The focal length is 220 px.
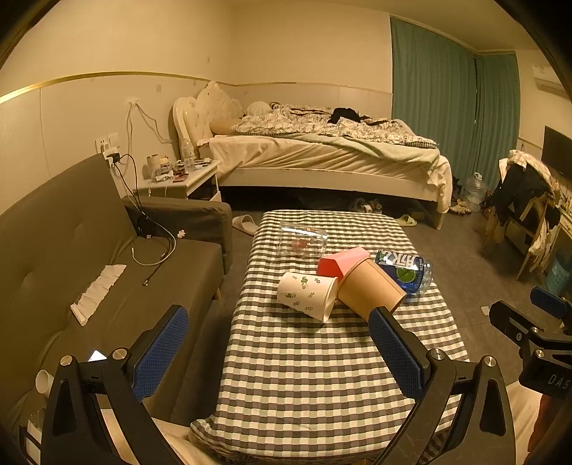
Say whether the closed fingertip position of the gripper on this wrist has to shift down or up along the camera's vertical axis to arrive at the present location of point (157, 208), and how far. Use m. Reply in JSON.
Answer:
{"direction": "up", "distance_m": 0.196}

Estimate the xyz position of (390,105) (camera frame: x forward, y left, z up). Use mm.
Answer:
(2241, -1521, 1874)

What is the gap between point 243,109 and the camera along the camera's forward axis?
94.58 inches

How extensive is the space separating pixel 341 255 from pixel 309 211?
283mm

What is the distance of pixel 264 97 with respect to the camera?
243.5 centimetres

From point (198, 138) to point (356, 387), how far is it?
1760 millimetres

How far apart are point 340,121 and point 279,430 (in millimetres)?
2047

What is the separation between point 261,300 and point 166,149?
143.7cm

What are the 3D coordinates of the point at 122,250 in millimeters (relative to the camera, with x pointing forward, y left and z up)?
(819, 704, -26)

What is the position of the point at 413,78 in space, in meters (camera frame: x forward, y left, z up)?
(1.939, -1.888, 2.306)

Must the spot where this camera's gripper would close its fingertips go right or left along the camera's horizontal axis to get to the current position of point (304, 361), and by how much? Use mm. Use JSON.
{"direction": "right", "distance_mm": 37}

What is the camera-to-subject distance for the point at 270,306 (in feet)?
1.178

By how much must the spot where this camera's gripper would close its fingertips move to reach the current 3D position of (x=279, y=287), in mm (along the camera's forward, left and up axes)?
(204, -3, -30)

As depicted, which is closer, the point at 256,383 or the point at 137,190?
the point at 256,383

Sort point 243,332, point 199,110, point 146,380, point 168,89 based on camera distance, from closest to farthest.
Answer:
point 146,380
point 243,332
point 168,89
point 199,110

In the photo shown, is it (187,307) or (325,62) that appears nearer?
(187,307)

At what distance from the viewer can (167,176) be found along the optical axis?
1083 millimetres

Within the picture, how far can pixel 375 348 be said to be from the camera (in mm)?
282

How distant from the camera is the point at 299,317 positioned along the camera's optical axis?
340 mm

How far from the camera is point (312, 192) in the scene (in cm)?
181.9

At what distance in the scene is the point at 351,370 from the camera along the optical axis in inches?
10.15

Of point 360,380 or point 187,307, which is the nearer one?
point 360,380

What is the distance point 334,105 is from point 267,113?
4.193 feet

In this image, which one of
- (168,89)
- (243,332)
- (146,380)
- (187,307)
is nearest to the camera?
(146,380)

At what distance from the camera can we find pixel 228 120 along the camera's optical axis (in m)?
1.640

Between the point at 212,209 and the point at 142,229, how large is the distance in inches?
15.81

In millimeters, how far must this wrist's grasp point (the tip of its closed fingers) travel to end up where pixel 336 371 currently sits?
206
